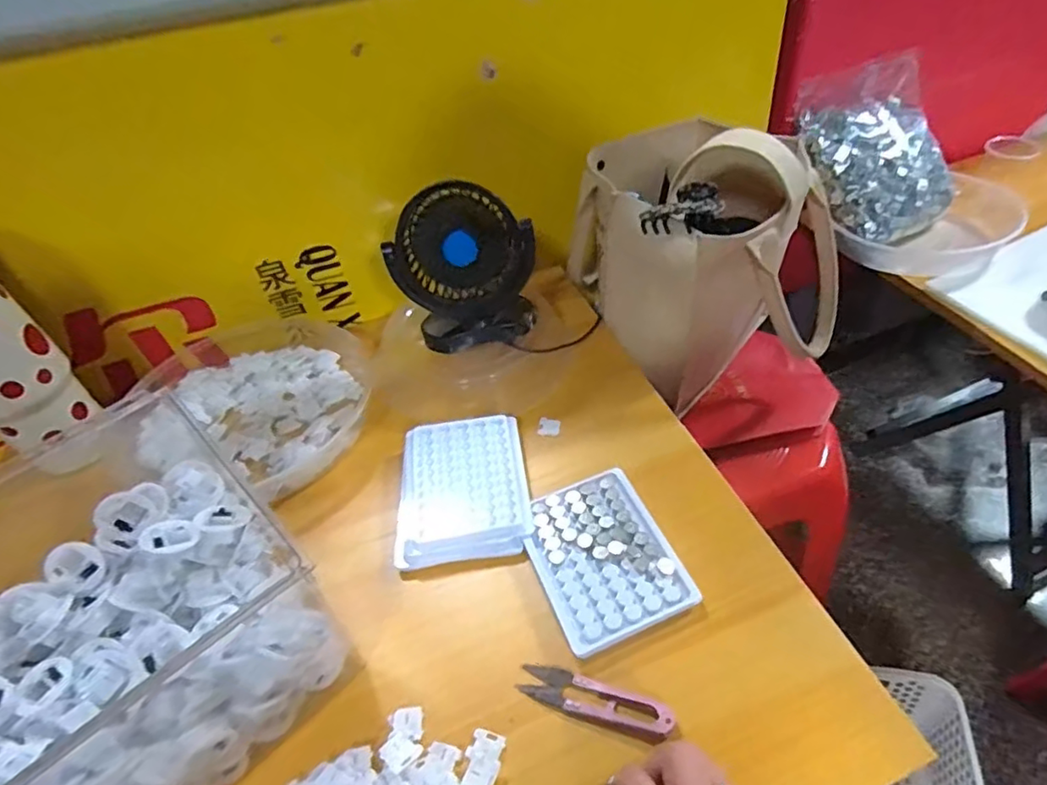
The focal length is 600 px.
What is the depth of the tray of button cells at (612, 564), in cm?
44.7
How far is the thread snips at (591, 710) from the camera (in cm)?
38.3
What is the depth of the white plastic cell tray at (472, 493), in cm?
49.3
